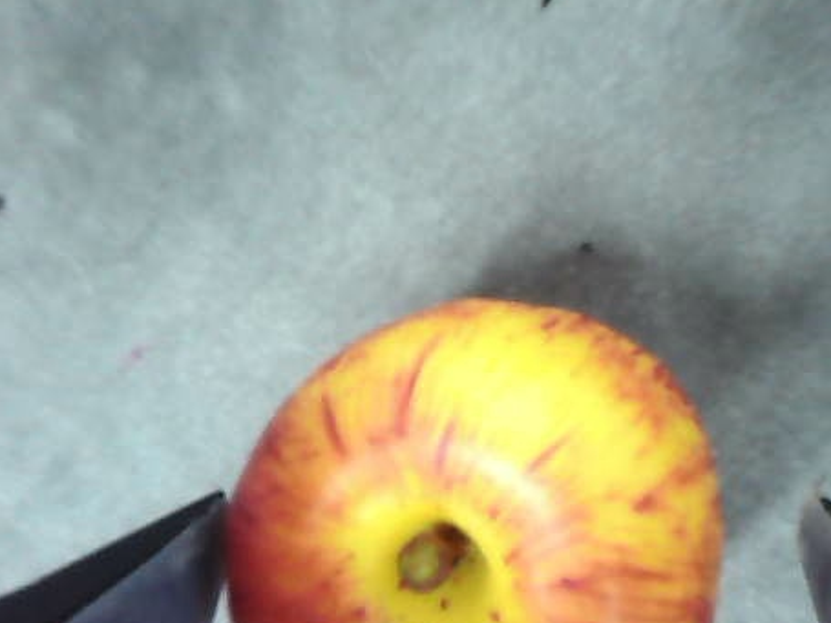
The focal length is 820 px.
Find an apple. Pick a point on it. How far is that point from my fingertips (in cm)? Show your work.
Where the fingertips would meet: at (525, 514), depth ≈ 13.4 cm
Apple: at (477, 512), depth ≈ 9.8 cm
Ahead = object depth − fingertip depth = 9.8 − 13.4 = -3.6 cm
Right of the fingertips ≈ -0.6 cm
Down from the fingertips ≈ -0.7 cm
Straight-line distance = √(ahead² + right² + down²) = √((-3.6)² + (-0.6)² + (-0.7)²) = 3.7 cm
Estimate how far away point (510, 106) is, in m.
0.155
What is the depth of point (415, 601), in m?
0.105
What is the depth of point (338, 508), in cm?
10.2
